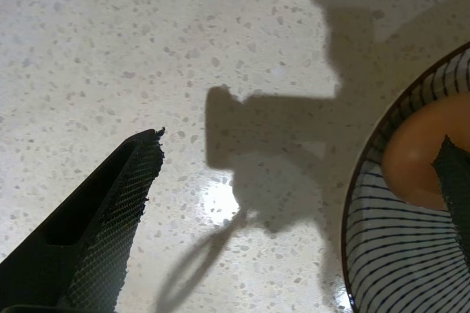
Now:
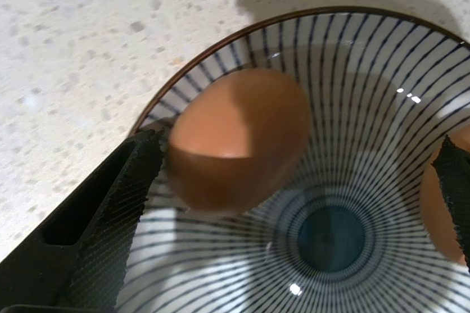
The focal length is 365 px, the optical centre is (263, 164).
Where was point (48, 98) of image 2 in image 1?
[292, 71]
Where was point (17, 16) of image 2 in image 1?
out of view
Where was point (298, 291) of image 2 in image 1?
out of view
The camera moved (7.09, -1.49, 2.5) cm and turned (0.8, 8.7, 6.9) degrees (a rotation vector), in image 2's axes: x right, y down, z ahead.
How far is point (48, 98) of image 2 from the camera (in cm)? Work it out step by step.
Match in image 1: (292, 71)
Lens distortion: small
With the camera's turn undone = (292, 71) rotated by (-0.8, -8.7, -6.9) degrees = (226, 77)
Disparity in x = 226 - 48 = 178 px
Pixels from centre = 226 - 263 = -37 px
Depth = (focal length × move right - pixels from centre × move ahead) / disparity = (365 × 7.09 - (-37) × 2.5) / 178 = (2587.85 - (-92.5)) / 178 = 2680.35 / 178 = 15.1 cm
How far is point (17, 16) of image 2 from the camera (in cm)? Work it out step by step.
Match in image 1: out of view, so can't triangulate
Depth by eye ≈ 14.5 cm
